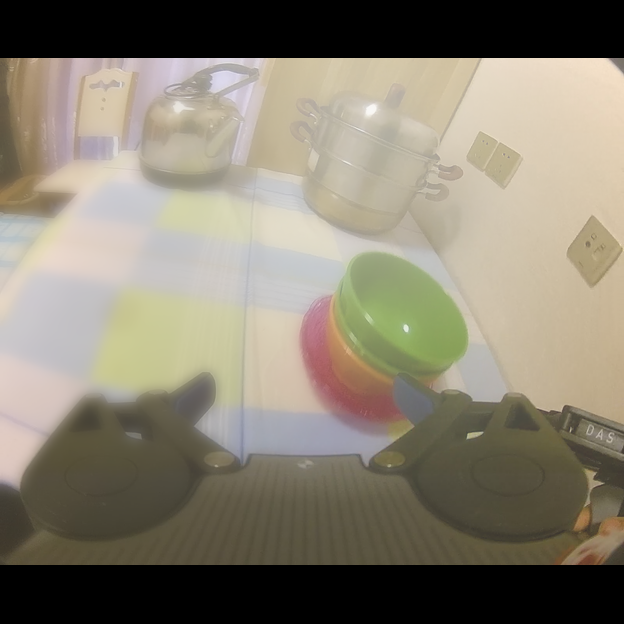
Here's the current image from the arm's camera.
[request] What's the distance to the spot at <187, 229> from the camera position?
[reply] The spot at <187, 229> appears at a camera distance of 46.7 centimetres.
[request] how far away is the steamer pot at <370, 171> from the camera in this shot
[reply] The z-distance from the camera to the steamer pot at <370, 171> is 51.4 centimetres.
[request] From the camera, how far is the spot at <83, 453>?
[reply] The image puts the spot at <83, 453> at a depth of 5.0 centimetres.
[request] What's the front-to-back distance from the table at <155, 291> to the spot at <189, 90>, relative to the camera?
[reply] Compared with the table at <155, 291>, the spot at <189, 90> is farther from the lens by 9.3 centimetres.
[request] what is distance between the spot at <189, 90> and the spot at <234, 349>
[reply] The distance separating the spot at <189, 90> and the spot at <234, 349> is roughly 53.9 centimetres.
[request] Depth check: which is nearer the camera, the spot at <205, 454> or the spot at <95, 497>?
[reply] Between the spot at <205, 454> and the spot at <95, 497>, the lens is nearest to the spot at <95, 497>.
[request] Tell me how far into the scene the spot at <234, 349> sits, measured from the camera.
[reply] From the viewpoint of this photo, the spot at <234, 349> is 34.3 centimetres away.
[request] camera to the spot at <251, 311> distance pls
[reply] From the viewpoint of this photo, the spot at <251, 311> is 39.0 centimetres away.
